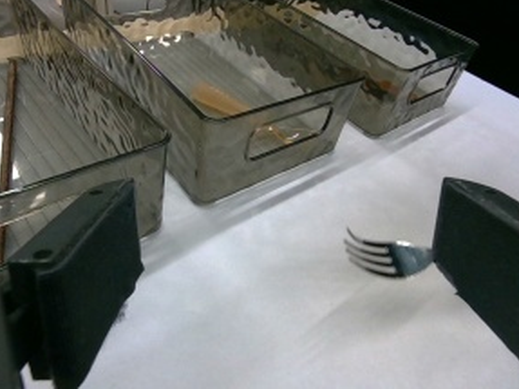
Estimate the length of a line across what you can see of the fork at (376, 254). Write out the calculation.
Actual span: about 5.3 cm
Opposite edges: (346, 248), (427, 266)
Apparent span = sqrt((427 - 346)^2 + (266 - 248)^2) = 83 px
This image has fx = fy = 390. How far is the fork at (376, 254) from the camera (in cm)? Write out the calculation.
Depth = focal length * actual span / apparent span = 390 * 5.3 / 83 = 24.9 cm
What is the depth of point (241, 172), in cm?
28.3
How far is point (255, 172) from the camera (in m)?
0.30
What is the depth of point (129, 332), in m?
0.21
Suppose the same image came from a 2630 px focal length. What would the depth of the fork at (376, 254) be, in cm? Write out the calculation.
Depth = focal length * actual span / apparent span = 2630 * 5.3 / 83 = 167.9 cm
